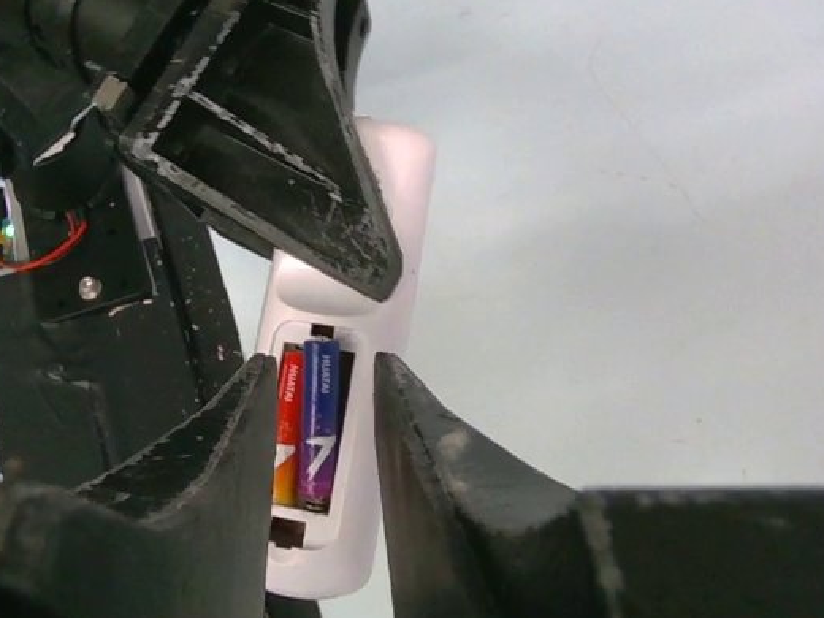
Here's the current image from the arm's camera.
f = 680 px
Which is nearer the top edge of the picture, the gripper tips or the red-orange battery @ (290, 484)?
The gripper tips are nearer the top of the picture than the red-orange battery @ (290, 484).

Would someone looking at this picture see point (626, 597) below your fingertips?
Yes.

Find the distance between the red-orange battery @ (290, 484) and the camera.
I'd say 19.4cm.

